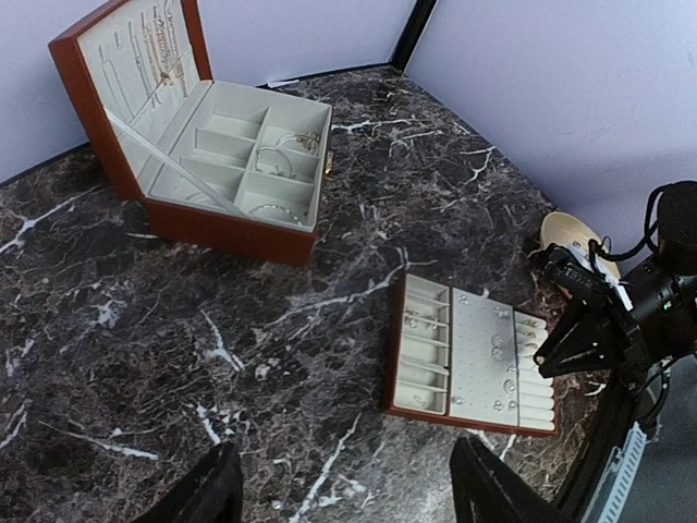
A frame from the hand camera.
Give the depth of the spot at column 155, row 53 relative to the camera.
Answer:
32.2 cm, roughly.
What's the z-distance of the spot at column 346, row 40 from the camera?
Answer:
The depth is 65.4 cm.
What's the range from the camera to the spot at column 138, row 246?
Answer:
I'd estimate 35.5 cm.
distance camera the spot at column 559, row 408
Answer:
The camera is 38.9 cm from the spot at column 559, row 408.
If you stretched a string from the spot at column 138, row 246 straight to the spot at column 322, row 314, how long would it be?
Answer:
Straight line: 20.7 cm.
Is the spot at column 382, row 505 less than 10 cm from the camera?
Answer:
no
